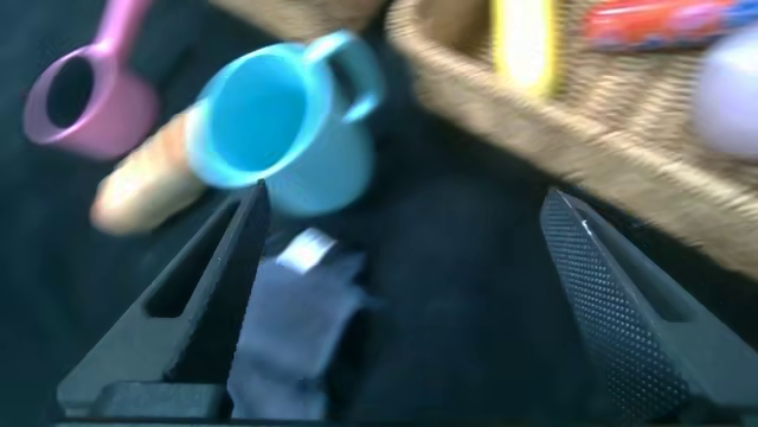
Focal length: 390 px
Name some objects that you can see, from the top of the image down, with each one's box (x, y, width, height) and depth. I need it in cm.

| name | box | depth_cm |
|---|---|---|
| wicker basket | [388, 0, 370, 279] | 22.3 |
| yellow object | [490, 0, 69, 97] | 22.0 |
| pink scoop | [24, 0, 134, 159] | 35.5 |
| red and blue packet | [585, 0, 173, 51] | 21.6 |
| white round object | [693, 25, 65, 134] | 17.9 |
| light blue mug | [186, 31, 200, 185] | 24.3 |
| tan cylindrical object | [90, 108, 116, 127] | 30.1 |
| dark gray cloth | [227, 248, 139, 172] | 21.7 |

